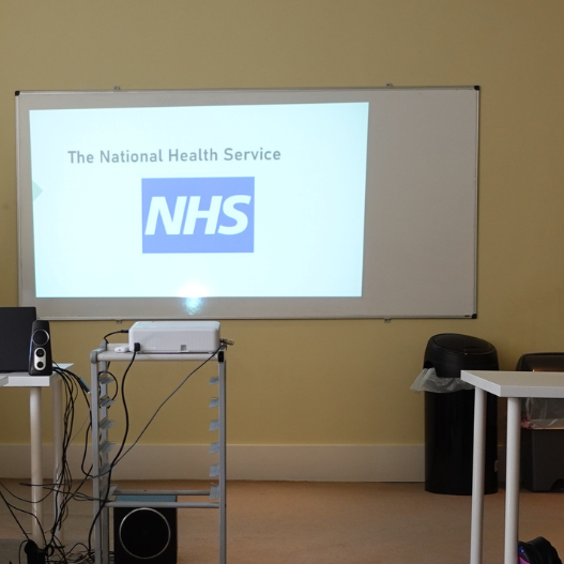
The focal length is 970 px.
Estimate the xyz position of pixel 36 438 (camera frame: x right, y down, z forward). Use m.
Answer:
(-0.93, 0.59, 3.58)

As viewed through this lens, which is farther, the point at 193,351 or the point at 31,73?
the point at 31,73

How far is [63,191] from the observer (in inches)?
211

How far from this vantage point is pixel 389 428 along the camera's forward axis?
5514mm

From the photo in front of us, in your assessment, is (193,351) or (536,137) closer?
(193,351)

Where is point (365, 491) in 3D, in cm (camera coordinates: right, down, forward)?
(44, 112, 521)

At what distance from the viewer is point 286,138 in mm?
5422

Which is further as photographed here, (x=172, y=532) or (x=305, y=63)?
(x=305, y=63)

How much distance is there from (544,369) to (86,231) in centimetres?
259

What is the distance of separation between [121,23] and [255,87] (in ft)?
2.67

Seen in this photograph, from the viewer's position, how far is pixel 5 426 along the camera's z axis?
533 centimetres

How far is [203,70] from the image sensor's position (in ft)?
17.7

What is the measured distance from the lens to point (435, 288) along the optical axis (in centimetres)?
550

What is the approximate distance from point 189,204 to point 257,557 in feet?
7.24

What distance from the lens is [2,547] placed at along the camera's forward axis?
3.89 m

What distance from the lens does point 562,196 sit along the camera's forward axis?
554 cm

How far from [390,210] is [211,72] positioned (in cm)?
124

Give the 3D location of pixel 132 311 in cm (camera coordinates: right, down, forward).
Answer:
(-84, 17, 537)

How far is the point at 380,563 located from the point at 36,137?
3002 millimetres

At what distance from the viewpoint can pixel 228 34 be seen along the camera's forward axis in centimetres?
541

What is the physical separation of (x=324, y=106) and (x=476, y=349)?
1.55m
